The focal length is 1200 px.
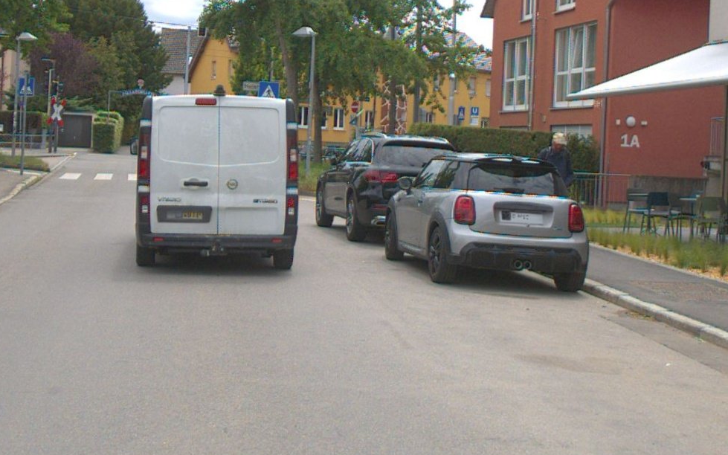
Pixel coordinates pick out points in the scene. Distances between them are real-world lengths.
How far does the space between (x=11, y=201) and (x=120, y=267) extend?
12.3m

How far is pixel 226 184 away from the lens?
12975 mm

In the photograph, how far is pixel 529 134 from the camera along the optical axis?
32.5 meters

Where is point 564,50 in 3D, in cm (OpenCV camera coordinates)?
(596, -504, 3623)

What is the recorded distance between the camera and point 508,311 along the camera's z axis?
37.9 ft

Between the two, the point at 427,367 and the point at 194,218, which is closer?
the point at 427,367

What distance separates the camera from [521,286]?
13812 millimetres

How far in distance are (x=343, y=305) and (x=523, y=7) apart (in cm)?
2905

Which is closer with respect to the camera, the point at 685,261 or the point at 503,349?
the point at 503,349

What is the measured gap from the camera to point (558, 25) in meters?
35.9

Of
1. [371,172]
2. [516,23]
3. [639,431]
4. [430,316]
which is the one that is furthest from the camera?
[516,23]

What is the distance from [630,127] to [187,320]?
2419 cm

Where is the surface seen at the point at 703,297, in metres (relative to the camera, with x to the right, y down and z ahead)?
(3.41, 0.65, 12.55)

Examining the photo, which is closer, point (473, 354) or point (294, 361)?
point (294, 361)

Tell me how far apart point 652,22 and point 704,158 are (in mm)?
3686

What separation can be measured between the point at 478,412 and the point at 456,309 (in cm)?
430

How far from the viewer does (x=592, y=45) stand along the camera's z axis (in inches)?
1350

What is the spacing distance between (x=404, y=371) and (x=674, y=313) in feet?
14.6

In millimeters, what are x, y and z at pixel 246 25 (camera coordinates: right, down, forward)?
(-3391, -5549, 34324)

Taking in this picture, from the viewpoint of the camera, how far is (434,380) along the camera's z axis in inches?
310

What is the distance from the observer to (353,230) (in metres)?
18.7

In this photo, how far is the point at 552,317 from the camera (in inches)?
450

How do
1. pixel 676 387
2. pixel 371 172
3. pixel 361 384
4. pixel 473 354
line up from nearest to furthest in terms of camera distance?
pixel 361 384 < pixel 676 387 < pixel 473 354 < pixel 371 172
